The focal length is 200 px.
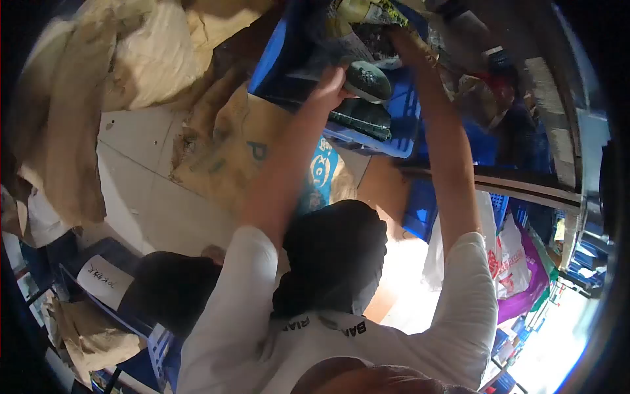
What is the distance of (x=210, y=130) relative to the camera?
50.2cm

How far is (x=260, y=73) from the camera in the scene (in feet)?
1.258

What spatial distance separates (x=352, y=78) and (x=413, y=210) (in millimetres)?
556

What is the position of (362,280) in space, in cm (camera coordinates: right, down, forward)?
(9.3, 15.0, 31.6)

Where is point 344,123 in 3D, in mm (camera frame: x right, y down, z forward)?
(86, -164, 456)

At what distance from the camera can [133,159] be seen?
1.938 feet

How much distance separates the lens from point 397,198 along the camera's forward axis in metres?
0.720

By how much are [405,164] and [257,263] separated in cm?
64.7

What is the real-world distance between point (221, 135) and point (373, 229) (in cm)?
44.9

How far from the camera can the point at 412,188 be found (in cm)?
71.8

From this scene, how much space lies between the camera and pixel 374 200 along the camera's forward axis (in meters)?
0.717

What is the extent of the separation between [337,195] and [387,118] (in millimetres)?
247

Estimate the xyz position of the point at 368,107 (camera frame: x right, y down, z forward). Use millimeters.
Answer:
(148, -206, 445)

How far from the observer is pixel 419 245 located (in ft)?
3.640

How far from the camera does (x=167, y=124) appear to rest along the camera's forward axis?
561 millimetres

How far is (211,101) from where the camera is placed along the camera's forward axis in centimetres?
49.0

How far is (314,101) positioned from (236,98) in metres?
0.185
